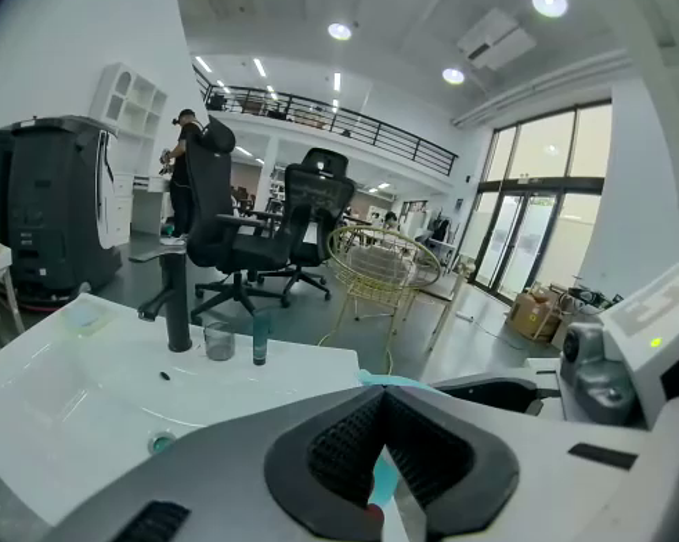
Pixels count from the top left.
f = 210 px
How much deeper does the point at [415, 115] sit in the image than the point at [560, 224]?
(A) 17.4 ft
(B) 8.4 ft
(B)

How far away from the viewer does the point at [226, 116] sit?
(A) 32.7 ft
(B) 9.9 ft
(C) 21.9 ft
(D) 14.7 ft
(D)

What distance is the point at [421, 208] from the camera at?
(A) 20.8 ft
(B) 11.1 ft
(A)

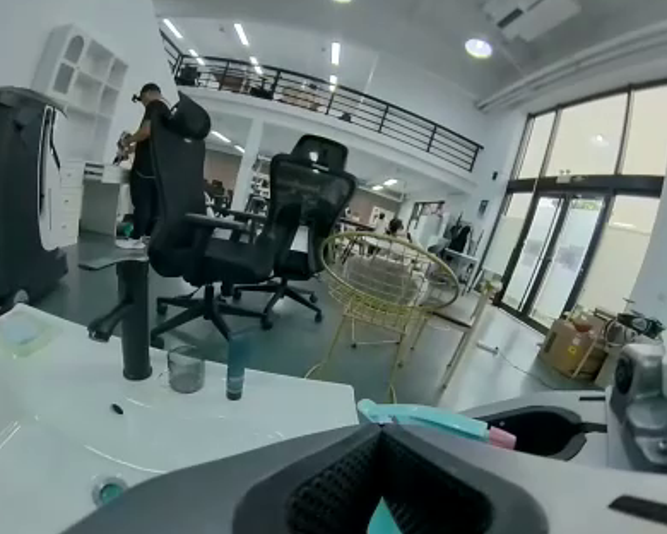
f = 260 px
How far away from the viewer does the point at [144, 298] sit?
(A) 1.0 ft
(B) 1.5 ft
(A)

What distance is the point at [448, 320] from the camera at?
(A) 5.9 ft
(B) 4.2 ft
(B)

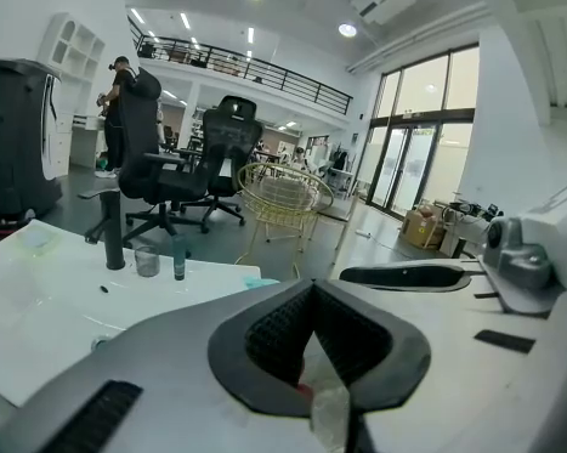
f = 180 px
How far away from the viewer does the point at [437, 164] sit?
(A) 5.4 ft
(B) 9.0 ft
(B)

What distance is the point at [149, 262] from the camera at?
(A) 5.0 ft
(B) 3.1 ft
(C) 1.9 ft
(D) 1.2 ft
(D)

